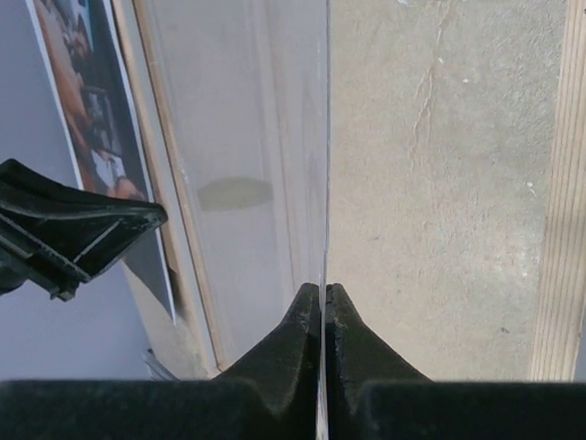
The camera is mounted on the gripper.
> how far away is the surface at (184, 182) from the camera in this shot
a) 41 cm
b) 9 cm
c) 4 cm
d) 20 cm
a
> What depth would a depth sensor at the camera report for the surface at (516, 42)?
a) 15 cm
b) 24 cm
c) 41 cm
a
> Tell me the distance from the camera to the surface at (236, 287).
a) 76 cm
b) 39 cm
b
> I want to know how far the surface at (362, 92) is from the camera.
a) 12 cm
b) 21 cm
b
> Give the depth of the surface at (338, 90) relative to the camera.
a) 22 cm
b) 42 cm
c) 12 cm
a
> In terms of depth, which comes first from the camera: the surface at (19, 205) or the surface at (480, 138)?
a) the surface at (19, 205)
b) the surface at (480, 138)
b
